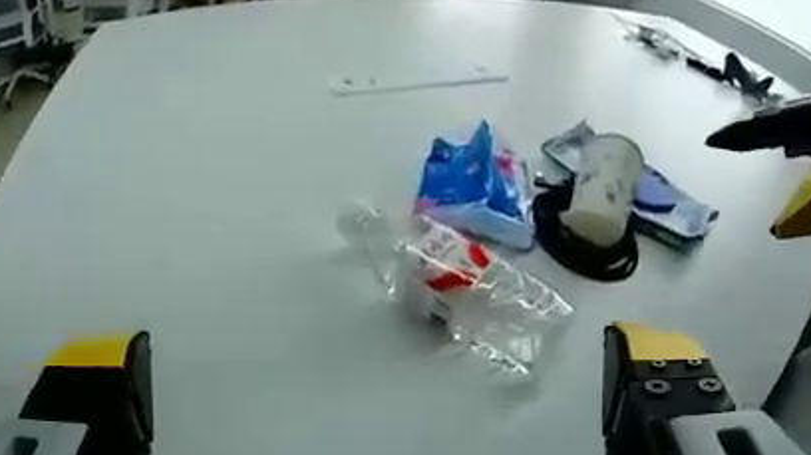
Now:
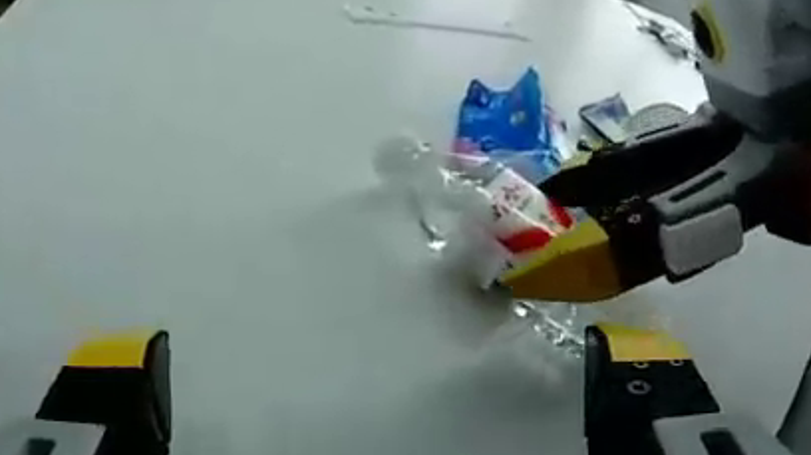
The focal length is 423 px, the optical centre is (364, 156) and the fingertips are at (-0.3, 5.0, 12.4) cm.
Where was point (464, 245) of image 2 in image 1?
[405, 289]
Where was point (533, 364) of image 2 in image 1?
[478, 381]
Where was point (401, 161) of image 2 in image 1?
[357, 227]
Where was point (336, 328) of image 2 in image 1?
[312, 359]
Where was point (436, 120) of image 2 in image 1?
[406, 176]
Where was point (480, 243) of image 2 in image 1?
[415, 286]
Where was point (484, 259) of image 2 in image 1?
[420, 298]
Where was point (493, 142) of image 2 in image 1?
[451, 194]
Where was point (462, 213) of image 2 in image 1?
[401, 265]
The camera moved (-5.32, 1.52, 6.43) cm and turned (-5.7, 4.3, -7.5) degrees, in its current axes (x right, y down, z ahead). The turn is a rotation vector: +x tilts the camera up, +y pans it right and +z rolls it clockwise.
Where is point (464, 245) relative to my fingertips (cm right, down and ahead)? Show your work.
In image 1: (405, 289)
Lens distortion: small
Corrected for the turn = (405, 289) rotated by (5.7, -4.3, 7.5) degrees = (358, 246)
Disparity in x = 358 − 464 = -106 px
Pixels from centre = 358 − 364 = -6 px
Depth = (focal length × move right − pixels from centre × move ahead) / disparity = (423 × (-5.32) − (-6) × 6.43) / (-106) = (-2250.36 − (-38.58)) / (-106) = -2211.78 / (-106) = 20.9 cm
Right of the camera ≈ 5.1 cm
Down from the camera ≈ 4.5 cm
From the fingertips = (right, down, depth) − fingertips = (5.1, 4.5, 20.9) − (-0.3, 5.0, 12.4) = (5.4, -0.5, 8.5) cm
Between the fingers? no
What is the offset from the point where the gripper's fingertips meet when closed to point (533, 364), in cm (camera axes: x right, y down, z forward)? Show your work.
In image 1: (478, 381)
Lens distortion: too large to triangulate
Depth ≈ 18.6 cm
Right of the camera ≈ 8.7 cm
Down from the camera ≈ 10.7 cm
From the fingertips = (right, down, depth) − fingertips = (8.7, 10.7, 18.6) − (-0.3, 5.0, 12.4) = (9.0, 5.7, 6.2) cm
Between the fingers? no
